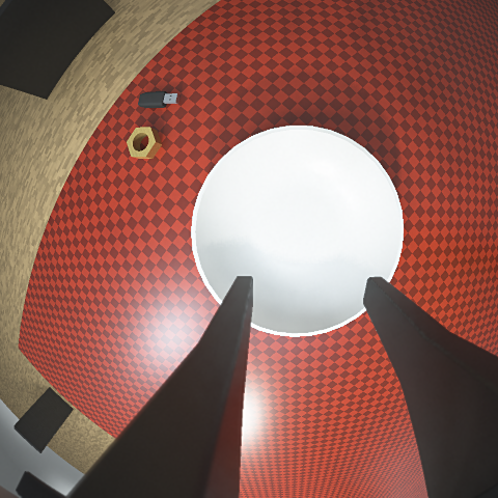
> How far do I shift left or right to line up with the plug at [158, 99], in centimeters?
11.3cm left
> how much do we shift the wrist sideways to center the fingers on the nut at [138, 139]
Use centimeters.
13.2cm left
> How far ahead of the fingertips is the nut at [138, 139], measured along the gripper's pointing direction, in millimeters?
about 110mm
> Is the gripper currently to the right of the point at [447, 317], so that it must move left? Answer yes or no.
no
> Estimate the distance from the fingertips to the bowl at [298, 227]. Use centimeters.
about 10.2cm
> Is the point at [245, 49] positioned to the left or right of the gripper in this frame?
left
